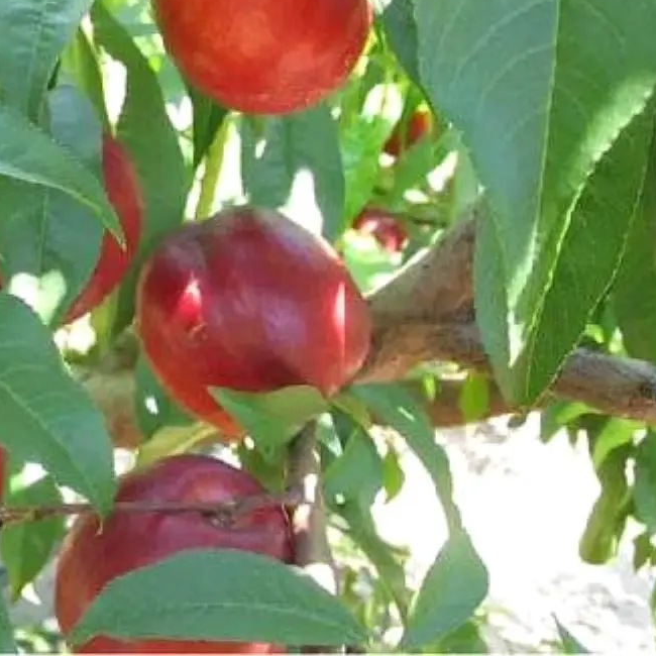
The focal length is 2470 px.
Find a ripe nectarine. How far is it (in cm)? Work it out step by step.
Position in the image: (248, 311)
Edges: (137, 309), (367, 313)
Size in pixels = sqrt((367 - 137)^2 + (313 - 309)^2) = 230 px
Physical size ≈ 7.1 cm
Distance from the camera = focal length * physical size / size in pixels = 2470 * 7.1 / 230 = 76.2 cm
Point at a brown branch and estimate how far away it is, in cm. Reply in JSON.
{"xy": [134, 509], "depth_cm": 73.2}
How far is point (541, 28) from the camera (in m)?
0.46
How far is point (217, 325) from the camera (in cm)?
76.5
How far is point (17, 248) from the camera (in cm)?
67.5
